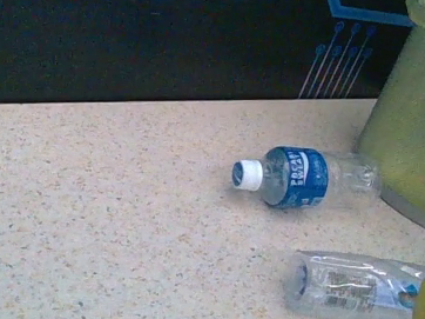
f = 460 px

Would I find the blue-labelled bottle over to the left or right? Right.
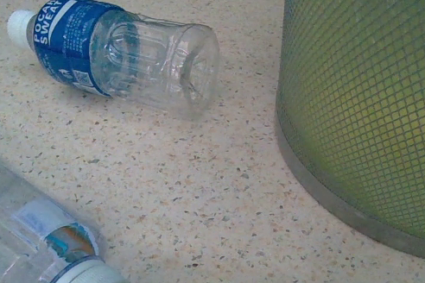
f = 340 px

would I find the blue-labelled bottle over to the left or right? Left.
